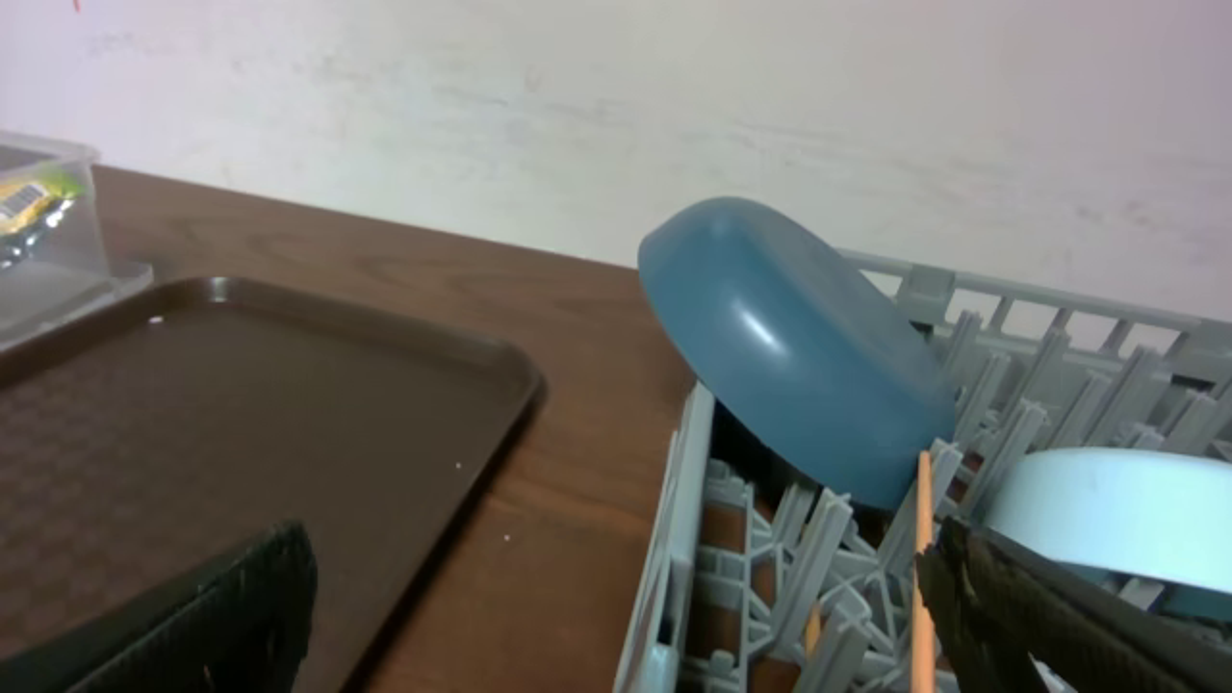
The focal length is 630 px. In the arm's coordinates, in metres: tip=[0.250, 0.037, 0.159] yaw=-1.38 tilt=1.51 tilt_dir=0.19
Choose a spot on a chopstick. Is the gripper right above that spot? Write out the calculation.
Chopstick: at (926, 482)
Spot straight below the gripper: below the picture
Gap right in the picture ≈ 0.141 m
Gap up in the picture ≈ 0.141 m
Picture right, in the arm's axes = (cos(yaw), sin(yaw)) = (cos(-1.38), sin(-1.38)) = (0.190, -0.982)
Picture up, in the arm's axes = (-sin(yaw), cos(yaw)) = (0.982, 0.190)
Move = gap right * picture right + gap up * picture up = 0.141 * (0.190, -0.982) + 0.141 * (0.982, 0.190) = (0.165, -0.112) m
New position = tip + move = (0.250, 0.037) + (0.165, -0.112) = (0.415, -0.075) m
Distance to move = sqrt(0.165^2 + (-0.112)^2) = 0.199 m
Lined up (within 0.02 m)? 0.199 >= 0.02, so no
